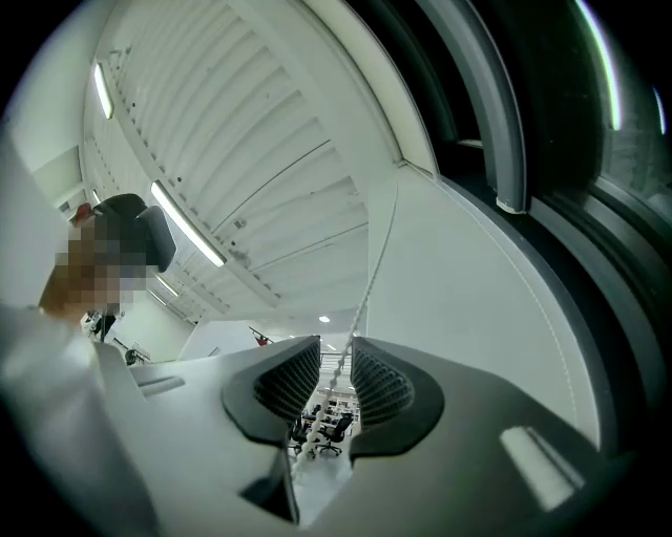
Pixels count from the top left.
Estimate depth: point (464, 299). Answer: Roughly 0.5 ft.
Depth check: is point (263, 238) in front of point (422, 255) from the camera's point of view? Answer: No.
am i right that point (267, 280) is further from camera than point (404, 151) Answer: Yes.
i need the depth for point (277, 280) Answer: Roughly 6.9 ft.
How far is point (193, 217) from me, looking through this camera? Answer: Roughly 4.9 ft.
how far away is point (422, 255) from point (404, 151) Answer: Roughly 2.0 ft.
